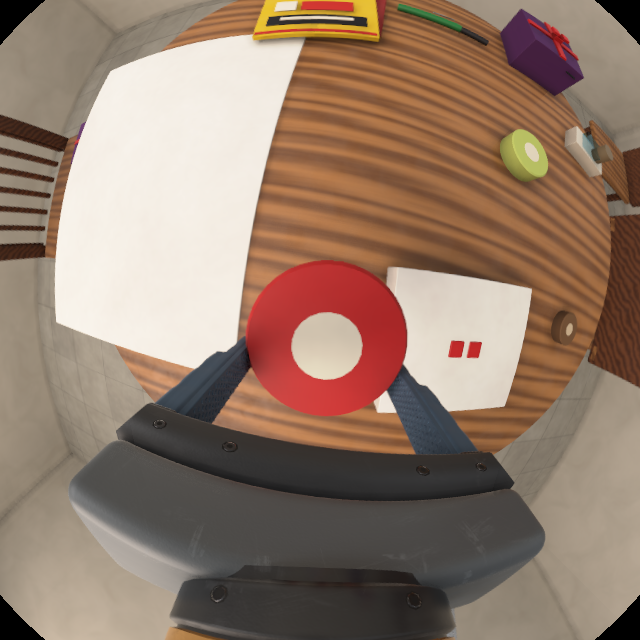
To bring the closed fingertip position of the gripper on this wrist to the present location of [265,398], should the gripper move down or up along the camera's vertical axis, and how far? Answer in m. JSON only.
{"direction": "down", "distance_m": 0.116}

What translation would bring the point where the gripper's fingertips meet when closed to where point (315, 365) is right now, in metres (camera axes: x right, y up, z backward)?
(-0.005, 0.004, 0.032)

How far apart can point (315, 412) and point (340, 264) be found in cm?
10.8

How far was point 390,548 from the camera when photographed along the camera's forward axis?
37 millimetres

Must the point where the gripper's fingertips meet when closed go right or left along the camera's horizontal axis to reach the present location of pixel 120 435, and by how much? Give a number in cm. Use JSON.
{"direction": "left", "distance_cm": 6.0}

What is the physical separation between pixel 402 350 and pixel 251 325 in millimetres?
105

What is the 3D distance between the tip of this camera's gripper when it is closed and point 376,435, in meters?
0.36

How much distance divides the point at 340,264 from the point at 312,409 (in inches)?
4.16

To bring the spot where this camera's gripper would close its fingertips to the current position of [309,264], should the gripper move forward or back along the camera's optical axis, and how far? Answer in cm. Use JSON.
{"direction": "back", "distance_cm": 4.4}

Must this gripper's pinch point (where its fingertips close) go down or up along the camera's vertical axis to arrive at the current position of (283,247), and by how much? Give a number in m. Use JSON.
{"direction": "up", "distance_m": 0.156}

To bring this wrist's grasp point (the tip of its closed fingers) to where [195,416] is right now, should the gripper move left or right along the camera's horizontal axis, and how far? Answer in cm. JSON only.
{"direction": "left", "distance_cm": 5.6}

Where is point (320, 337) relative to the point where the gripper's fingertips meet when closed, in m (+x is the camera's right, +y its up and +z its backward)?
(-0.001, 0.023, 0.036)

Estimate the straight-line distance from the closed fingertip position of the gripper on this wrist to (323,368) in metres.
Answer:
0.03

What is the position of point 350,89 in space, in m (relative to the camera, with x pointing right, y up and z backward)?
(0.058, 0.438, -0.341)

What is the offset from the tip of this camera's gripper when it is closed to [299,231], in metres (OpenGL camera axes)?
(-0.036, 0.182, -0.198)

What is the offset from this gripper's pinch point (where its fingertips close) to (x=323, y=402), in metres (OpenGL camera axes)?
(0.001, -0.025, 0.026)

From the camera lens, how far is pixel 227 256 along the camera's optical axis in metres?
0.41

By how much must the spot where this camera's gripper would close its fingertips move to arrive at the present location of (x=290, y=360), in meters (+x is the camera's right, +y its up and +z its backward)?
(-0.022, 0.007, 0.032)

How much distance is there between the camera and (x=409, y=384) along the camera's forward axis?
0.521ft

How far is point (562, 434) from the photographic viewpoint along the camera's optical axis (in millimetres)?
1386
